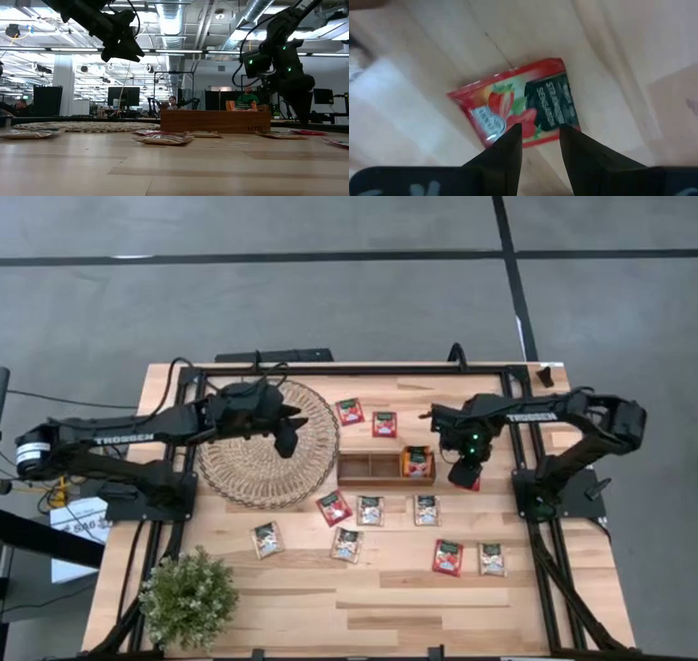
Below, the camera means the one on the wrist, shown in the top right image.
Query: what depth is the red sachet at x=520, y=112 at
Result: 11.9 cm
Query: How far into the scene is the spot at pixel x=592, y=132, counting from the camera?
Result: 13.1 cm
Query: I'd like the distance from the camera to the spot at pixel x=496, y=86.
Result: 11.2 cm
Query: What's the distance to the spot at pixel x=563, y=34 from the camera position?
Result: 9.8 cm
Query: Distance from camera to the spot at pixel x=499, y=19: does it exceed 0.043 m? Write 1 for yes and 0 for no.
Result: 1
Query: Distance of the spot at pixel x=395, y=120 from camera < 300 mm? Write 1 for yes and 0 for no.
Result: 1
